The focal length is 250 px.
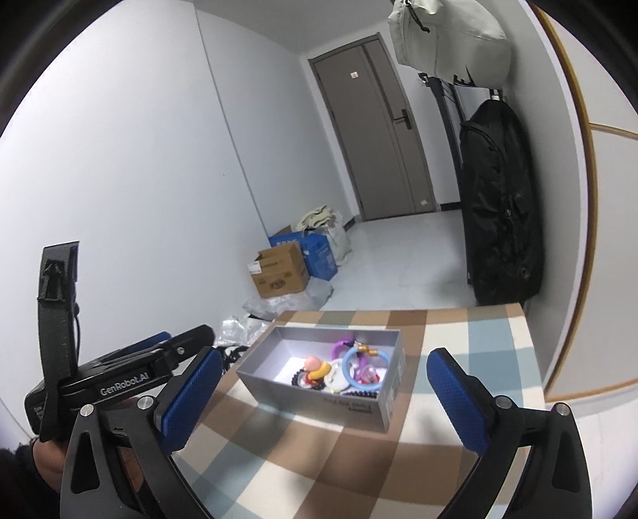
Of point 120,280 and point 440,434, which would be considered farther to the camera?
point 120,280

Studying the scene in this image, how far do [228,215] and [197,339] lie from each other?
1.220 meters

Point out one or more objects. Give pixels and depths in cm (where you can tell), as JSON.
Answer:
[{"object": "purple ring", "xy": [339, 345]}, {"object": "pink-and-orange charm", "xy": [315, 367], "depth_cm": 28.5}, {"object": "black backpack", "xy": [499, 200], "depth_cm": 34.4}, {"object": "blue ring bracelet", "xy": [346, 369]}, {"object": "grey open box", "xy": [259, 359], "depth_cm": 31.1}, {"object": "checkered table", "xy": [459, 331], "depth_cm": 29.7}]

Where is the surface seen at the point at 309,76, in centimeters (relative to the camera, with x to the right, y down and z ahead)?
(-17.3, -217.9, 201.0)

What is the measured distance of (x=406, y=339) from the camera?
1.069 feet

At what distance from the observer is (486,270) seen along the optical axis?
441 millimetres

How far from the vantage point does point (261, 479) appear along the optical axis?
0.184m

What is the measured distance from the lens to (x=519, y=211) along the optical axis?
33.2cm

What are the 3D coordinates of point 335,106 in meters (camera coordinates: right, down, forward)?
(0.102, -1.815, 2.158)

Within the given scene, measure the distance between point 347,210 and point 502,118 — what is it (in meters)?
2.333

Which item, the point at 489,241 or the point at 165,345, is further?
the point at 489,241

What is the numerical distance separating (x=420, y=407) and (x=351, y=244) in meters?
1.941

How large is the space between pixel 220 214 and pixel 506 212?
1.241 m

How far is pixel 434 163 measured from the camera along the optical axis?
205.6cm

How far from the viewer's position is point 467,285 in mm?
1067

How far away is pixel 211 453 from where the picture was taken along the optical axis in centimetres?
22.1

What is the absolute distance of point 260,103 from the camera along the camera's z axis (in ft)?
4.750

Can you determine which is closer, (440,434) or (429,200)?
(440,434)
